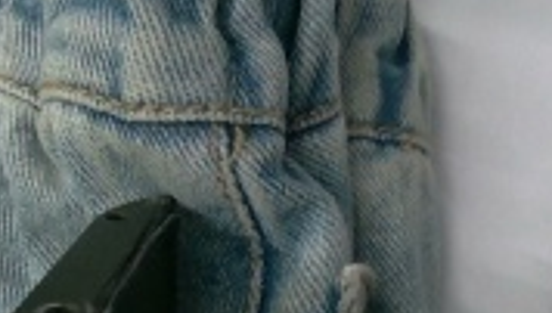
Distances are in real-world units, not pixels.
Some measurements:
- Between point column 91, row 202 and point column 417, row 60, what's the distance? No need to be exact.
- 3 in
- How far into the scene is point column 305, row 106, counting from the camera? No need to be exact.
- 4 in
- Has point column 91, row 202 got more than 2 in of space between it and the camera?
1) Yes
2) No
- 1
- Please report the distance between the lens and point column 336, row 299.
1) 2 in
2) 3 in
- 2
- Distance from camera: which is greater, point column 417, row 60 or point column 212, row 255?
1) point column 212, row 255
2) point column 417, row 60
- 2
